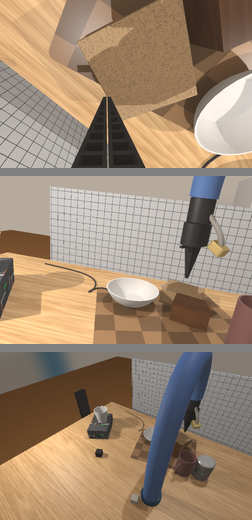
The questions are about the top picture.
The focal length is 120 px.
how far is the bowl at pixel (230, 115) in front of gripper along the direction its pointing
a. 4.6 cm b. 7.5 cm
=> a. 4.6 cm
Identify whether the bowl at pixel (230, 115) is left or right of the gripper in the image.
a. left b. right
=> b. right
